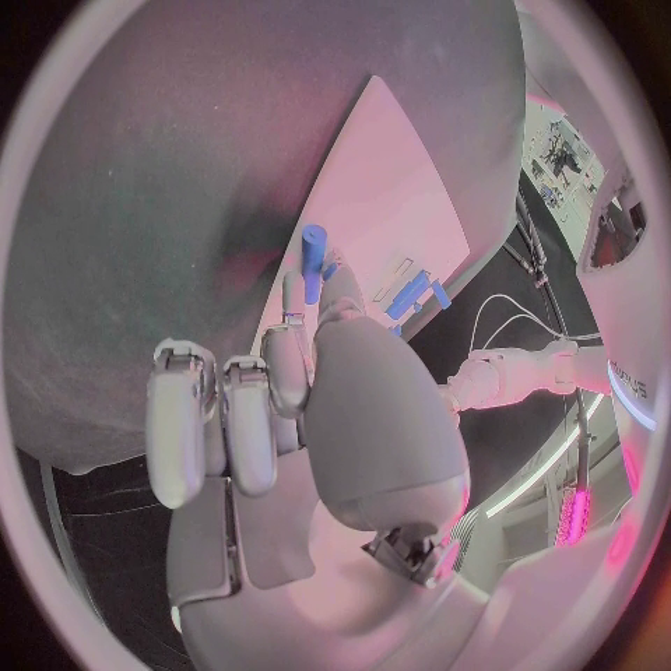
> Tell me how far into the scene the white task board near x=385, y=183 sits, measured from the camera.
10.6 centimetres
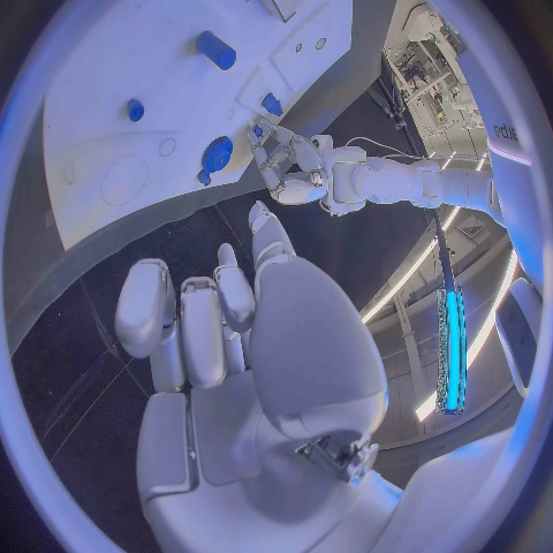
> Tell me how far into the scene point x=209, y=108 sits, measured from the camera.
14.6 centimetres
